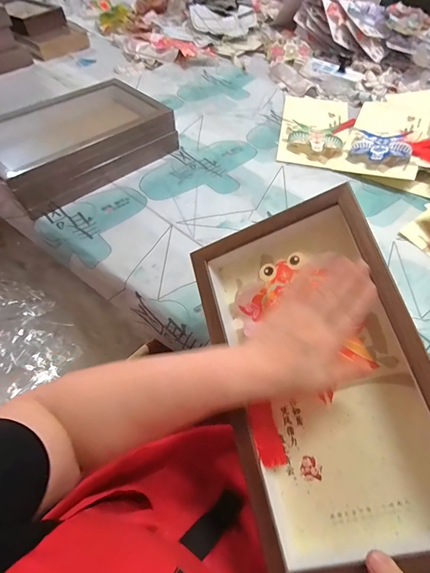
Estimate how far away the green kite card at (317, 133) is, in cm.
82.9
